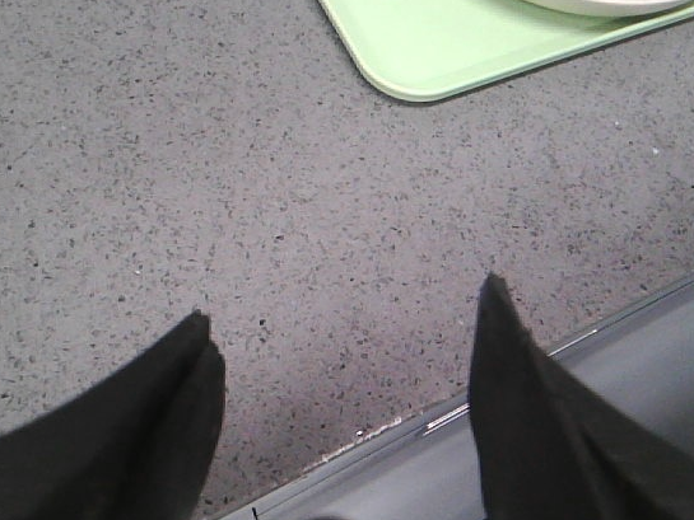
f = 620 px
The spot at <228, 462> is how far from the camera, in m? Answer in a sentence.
Looking through the camera, the spot at <228, 462> is about 0.251 m away.
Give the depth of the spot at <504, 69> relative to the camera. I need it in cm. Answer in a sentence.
The z-distance from the camera to the spot at <504, 69> is 33.7 cm.
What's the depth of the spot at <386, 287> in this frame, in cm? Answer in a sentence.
From the viewpoint of this photo, the spot at <386, 287> is 28.8 cm away.
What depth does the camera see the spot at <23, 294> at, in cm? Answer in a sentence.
The distance from the camera to the spot at <23, 294> is 27.0 cm.
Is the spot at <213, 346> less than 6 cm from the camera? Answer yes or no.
no
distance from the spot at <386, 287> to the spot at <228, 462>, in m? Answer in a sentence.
A string stretched from the spot at <386, 287> to the spot at <228, 462> would measure 0.099 m.
